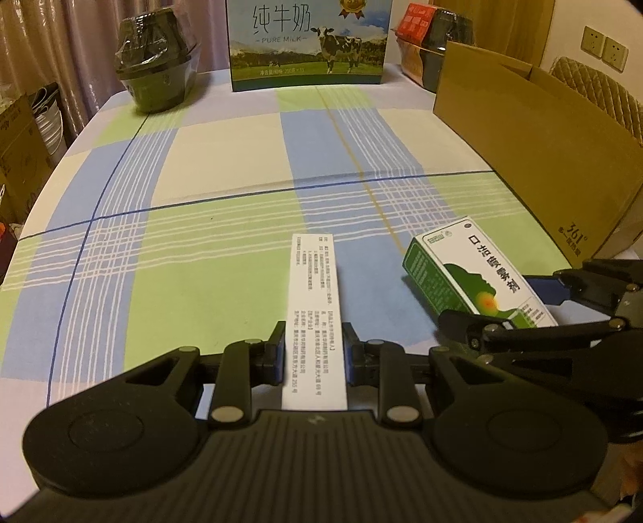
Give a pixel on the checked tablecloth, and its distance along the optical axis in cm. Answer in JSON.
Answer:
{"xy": [201, 262], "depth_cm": 22.5}

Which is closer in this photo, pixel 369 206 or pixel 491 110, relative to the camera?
pixel 369 206

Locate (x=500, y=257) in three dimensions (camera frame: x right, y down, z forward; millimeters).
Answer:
(124, 1, 176)

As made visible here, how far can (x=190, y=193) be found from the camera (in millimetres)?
278

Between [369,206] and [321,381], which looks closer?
[321,381]

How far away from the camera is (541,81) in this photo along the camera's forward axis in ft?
1.166

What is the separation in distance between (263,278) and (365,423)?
0.549 ft

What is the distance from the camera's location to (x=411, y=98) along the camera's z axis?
0.462 m

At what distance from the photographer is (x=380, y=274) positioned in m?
0.222

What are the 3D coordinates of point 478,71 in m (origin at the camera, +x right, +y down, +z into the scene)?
(0.211, -0.240, 0.292)

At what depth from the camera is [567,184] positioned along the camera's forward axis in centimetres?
21.6

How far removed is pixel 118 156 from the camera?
1.062 feet

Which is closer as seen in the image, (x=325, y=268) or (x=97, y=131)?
(x=325, y=268)

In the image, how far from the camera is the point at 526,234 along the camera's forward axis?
10.17 inches

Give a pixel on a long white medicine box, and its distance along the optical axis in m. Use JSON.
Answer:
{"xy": [314, 290], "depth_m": 0.154}

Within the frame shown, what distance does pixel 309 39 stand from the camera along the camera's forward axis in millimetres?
403

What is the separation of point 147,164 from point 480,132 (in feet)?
1.400

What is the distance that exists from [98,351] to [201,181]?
0.636ft

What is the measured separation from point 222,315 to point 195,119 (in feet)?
1.063
